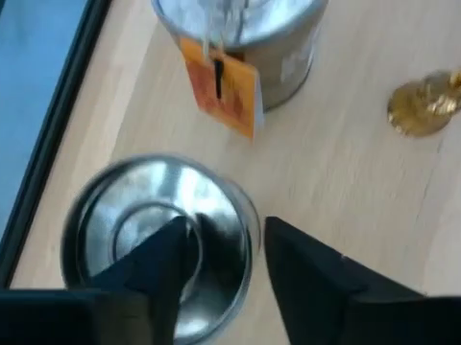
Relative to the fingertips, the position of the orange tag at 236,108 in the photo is higher.
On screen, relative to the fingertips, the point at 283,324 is lower.
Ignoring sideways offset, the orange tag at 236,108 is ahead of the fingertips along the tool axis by 4 centimetres.
